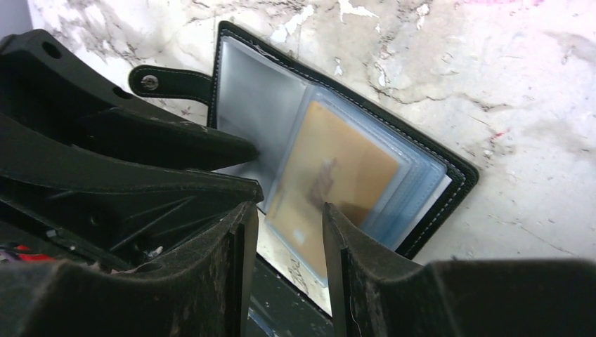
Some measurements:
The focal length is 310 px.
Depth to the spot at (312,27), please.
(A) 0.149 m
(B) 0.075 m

A

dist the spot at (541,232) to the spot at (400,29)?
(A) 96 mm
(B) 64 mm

A

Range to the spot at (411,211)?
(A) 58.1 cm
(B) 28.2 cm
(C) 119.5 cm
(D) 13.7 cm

D

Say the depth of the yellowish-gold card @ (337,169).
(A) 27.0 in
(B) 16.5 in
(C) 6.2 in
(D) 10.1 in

C

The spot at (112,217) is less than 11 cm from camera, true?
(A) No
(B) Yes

A

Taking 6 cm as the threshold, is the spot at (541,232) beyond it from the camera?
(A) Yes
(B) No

A

